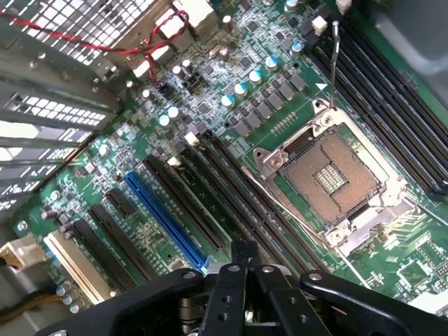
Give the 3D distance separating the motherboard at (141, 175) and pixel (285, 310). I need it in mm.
Around 169 millimeters.

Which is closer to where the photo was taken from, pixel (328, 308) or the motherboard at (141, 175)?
The nearer one is pixel (328, 308).

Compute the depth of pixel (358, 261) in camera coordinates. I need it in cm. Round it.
Looks like 20 centimeters.

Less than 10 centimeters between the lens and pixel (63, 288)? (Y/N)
N

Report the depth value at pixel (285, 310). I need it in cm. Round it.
Approximately 8 centimeters.

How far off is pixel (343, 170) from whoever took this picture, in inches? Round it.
The depth is 8 inches.

